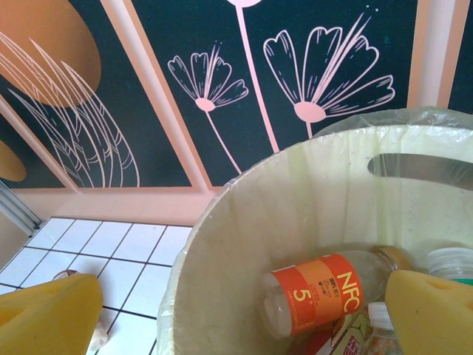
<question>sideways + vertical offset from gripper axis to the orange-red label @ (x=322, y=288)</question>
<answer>Move the gripper 74mm to the right and 128mm down.</answer>
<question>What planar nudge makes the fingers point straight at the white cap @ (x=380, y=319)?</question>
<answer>That's 122mm to the right and 146mm down.</answer>
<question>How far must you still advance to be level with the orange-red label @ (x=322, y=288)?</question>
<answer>Roughly 121mm ahead of the tips.</answer>
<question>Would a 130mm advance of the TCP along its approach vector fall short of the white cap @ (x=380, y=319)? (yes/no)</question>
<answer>No</answer>
